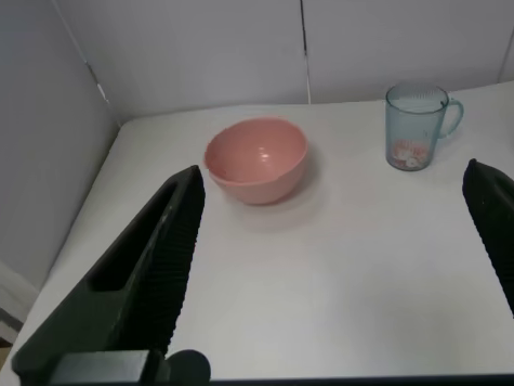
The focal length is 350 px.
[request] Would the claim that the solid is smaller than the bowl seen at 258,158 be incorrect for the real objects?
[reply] No.
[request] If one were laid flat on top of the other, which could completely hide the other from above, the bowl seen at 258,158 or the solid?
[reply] The bowl.
